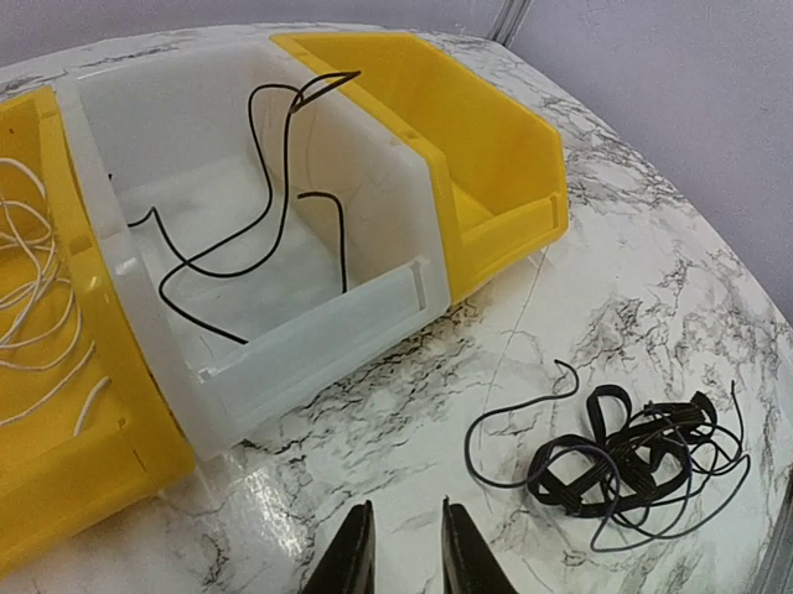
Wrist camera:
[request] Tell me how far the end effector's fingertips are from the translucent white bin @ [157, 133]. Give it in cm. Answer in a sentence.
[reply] Measured at the fingertips, my distance to the translucent white bin @ [157, 133] is 22.2 cm.
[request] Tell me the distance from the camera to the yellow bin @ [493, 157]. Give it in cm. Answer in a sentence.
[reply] The picture puts the yellow bin @ [493, 157] at a depth of 26.0 cm.
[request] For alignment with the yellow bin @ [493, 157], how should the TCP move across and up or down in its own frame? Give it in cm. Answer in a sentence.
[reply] To point right at the yellow bin @ [493, 157], I need to shift 5.7 cm right and 6.7 cm up.
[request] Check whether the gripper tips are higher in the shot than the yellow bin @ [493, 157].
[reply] No.
